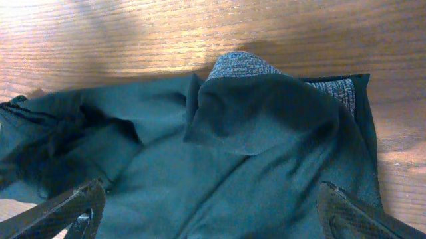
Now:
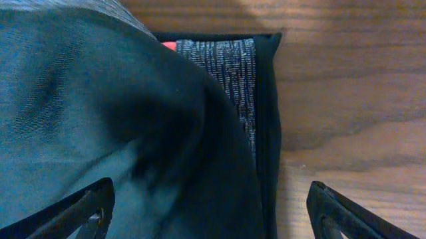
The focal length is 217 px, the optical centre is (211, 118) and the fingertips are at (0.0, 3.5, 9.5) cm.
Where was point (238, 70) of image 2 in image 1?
[343, 98]
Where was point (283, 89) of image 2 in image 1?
[374, 109]
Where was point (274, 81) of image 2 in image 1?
[368, 104]
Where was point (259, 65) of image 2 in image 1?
[357, 94]
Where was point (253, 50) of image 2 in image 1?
[353, 85]
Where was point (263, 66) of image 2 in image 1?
[360, 95]
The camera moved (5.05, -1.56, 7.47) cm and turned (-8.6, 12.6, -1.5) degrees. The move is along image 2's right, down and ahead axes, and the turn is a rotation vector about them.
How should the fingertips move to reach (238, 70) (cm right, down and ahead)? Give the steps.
Match in image 1: (343, 98)
Lens distortion: small
Without the rotation = (343, 98) rotated by (8.6, -12.6, 1.5) degrees = (287, 71)
Disparity in x = 287 - 238 = 49 px
Pixels from centre = 287 - 211 = 76 px
Depth = (focal length · move right - pixels from centre · move ahead) / disparity = (217 · 5.05 - 76 · 7.47) / 49 = (1095.85 - 567.72) / 49 = 528.13 / 49 = 10.8 cm
Right of the camera = (x - centre x) · depth / focal length = (238 - 211) · 10.8 / 217 = 1.3 cm
Down from the camera = (y - centre y) · depth / focal length = (70 - 118) · 10.8 / 217 = -2.4 cm
From the fingertips = (right, down, depth) - fingertips = (1.3, -2.4, 10.8) - (0.0, 3.5, 9.5) = (1.3, -5.9, 1.3) cm
Between the fingers? no
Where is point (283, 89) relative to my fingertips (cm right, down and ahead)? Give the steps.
Match in image 1: (374, 109)
Lens distortion: small, but the point shifts too little to triangulate reliably
Estimated depth ≈ 11.7 cm
Right of the camera = (x - centre x) · depth / focal length = (283 - 211) · 11.7 / 217 = 3.9 cm
Down from the camera = (y - centre y) · depth / focal length = (89 - 118) · 11.7 / 217 = -1.6 cm
From the fingertips = (right, down, depth) - fingertips = (3.9, -1.6, 11.7) - (0.0, 3.5, 9.5) = (3.9, -5.1, 2.2) cm
Between the fingers? no
